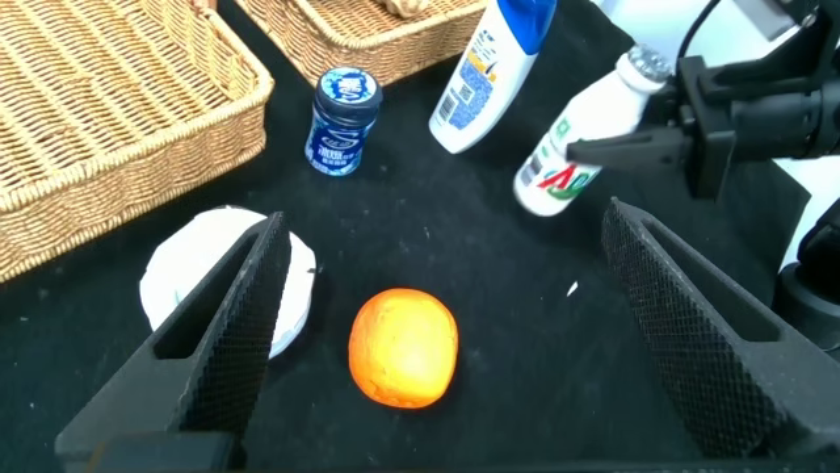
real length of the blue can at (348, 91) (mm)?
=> That's around 89mm.
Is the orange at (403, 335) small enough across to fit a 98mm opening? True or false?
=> true
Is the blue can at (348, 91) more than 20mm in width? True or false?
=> true
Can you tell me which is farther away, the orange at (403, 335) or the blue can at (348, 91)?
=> It would be the blue can.
